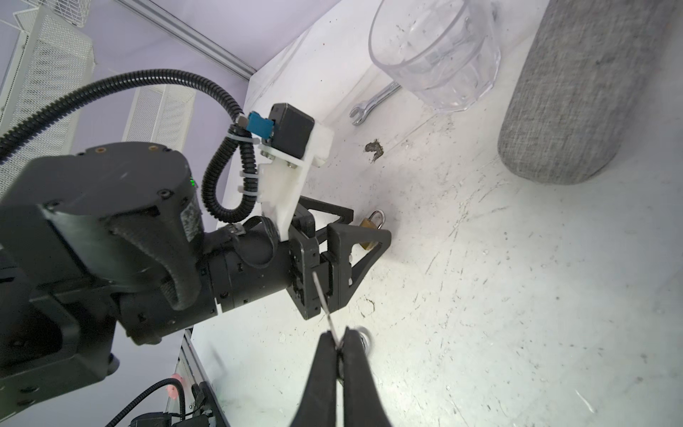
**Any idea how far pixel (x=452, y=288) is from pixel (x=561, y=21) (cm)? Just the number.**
18.4

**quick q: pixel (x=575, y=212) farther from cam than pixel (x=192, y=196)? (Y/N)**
Y.

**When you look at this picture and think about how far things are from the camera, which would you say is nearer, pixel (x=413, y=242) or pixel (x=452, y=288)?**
pixel (x=452, y=288)

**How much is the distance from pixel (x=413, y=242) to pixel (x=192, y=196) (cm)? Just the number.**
18.6

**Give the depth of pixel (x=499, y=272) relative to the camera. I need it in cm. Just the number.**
17.7

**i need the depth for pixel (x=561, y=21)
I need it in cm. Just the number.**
14.9

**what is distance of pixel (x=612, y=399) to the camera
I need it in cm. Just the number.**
13.0

